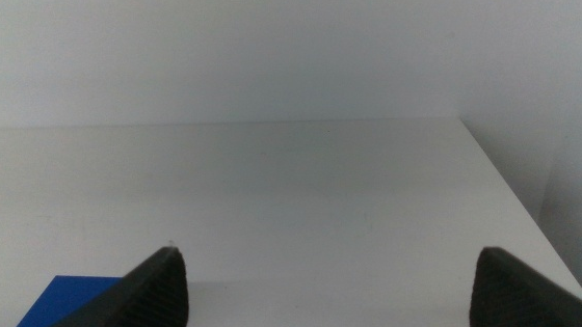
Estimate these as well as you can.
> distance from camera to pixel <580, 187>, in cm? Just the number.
62.2
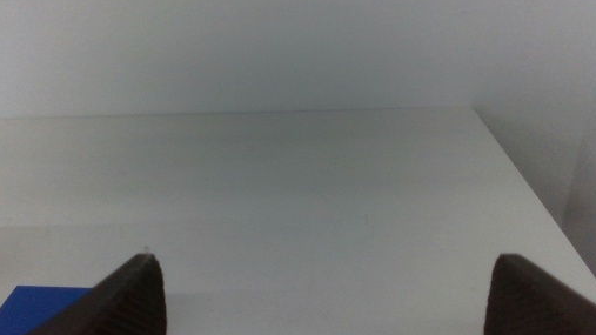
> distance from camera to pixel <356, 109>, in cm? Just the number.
66.1
